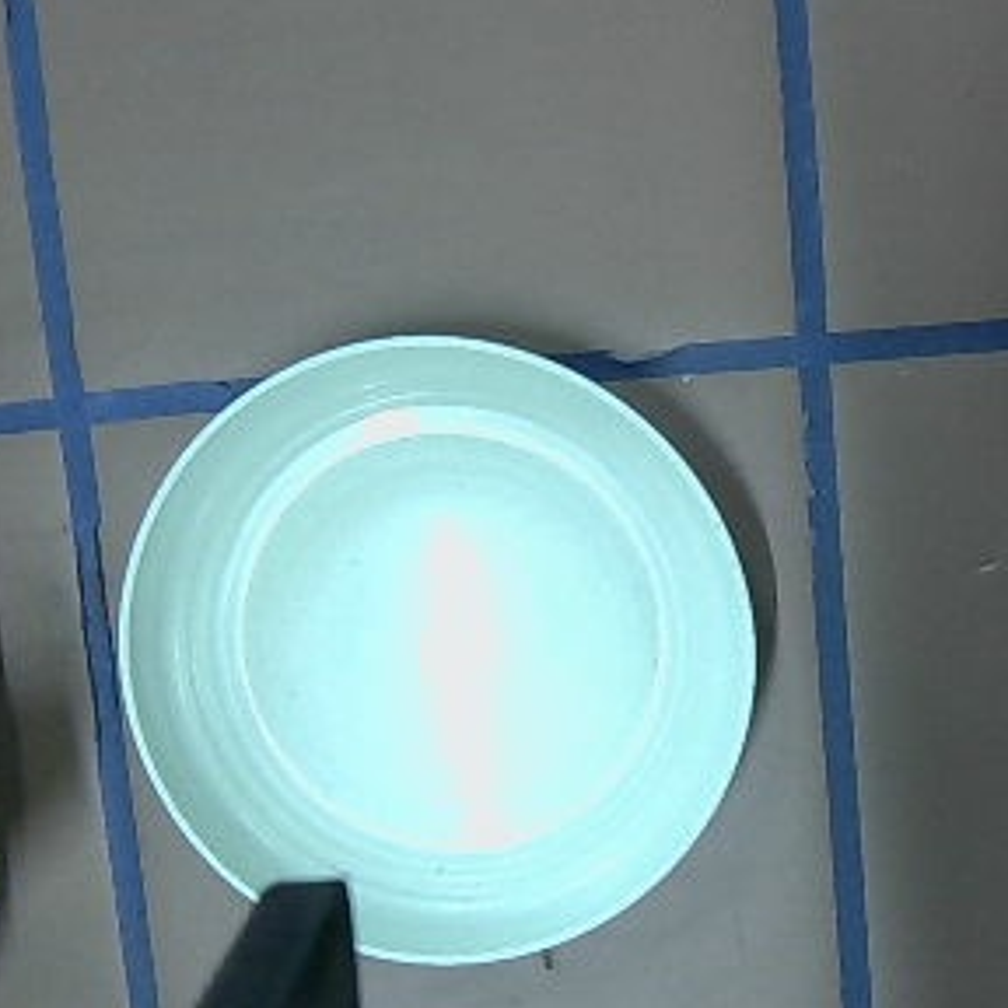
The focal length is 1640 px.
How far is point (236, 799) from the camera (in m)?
0.523
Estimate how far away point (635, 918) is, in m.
0.539
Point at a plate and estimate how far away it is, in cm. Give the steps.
Pixel: (439, 621)
Opposite edges: (153, 508), (725, 787)
Apparent size = sqrt((725 - 153)^2 + (787 - 508)^2) = 636 px
Real size: about 19.7 cm
Depth = focal length * real size / apparent size = 1640 * 19.7 / 636 = 50.8 cm
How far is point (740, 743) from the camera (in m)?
0.509
